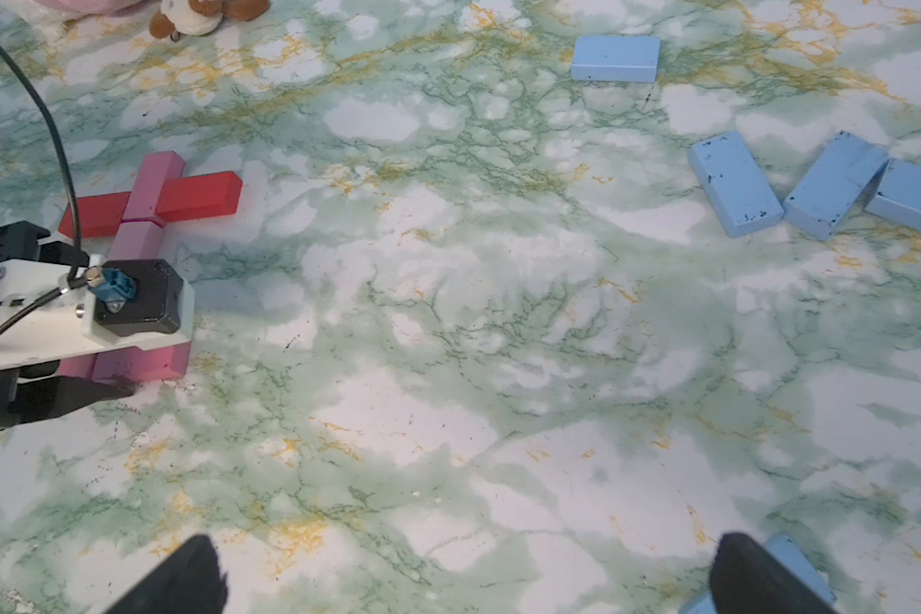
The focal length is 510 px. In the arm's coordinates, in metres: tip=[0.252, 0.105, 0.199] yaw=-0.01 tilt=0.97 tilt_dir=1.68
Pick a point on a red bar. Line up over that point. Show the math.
Red bar: at (194, 198)
Where the gripper would land: (520, 567)
Gap right in the picture ≈ -0.237 m
Gap up in the picture ≈ 0.233 m
Picture right, in the arm's axes = (cos(yaw), sin(yaw)) = (cos(-0.01), sin(-0.01)) = (1.000, -0.010)
Picture up, in the arm's axes = (-sin(yaw), cos(yaw)) = (0.010, 1.000)
Move = gap right × picture right + gap up × picture up = -0.237 × (1.000, -0.010) + 0.233 × (0.010, 1.000) = (-0.235, 0.235) m
Goal = tip + move = (0.252, 0.105) + (-0.235, 0.235) = (0.017, 0.340) m
Length of the move = √((-0.235)² + 0.235²) = 0.332 m
Already lined up (within 0.02 m)? 0.332 ≥ 0.02, so no
